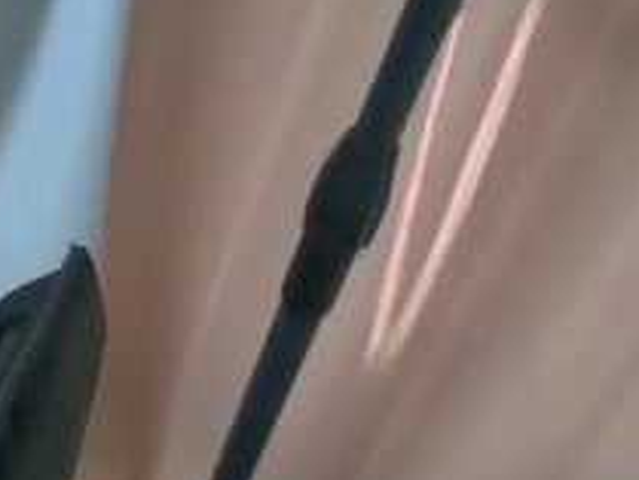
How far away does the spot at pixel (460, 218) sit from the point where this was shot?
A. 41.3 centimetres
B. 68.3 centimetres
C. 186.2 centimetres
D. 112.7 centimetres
B. 68.3 centimetres

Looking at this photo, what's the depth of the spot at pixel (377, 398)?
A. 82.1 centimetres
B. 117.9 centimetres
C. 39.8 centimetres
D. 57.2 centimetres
A. 82.1 centimetres

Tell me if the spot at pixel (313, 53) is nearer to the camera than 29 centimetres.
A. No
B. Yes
A. No

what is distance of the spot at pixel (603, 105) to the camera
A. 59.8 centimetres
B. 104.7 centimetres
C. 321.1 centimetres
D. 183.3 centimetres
A. 59.8 centimetres

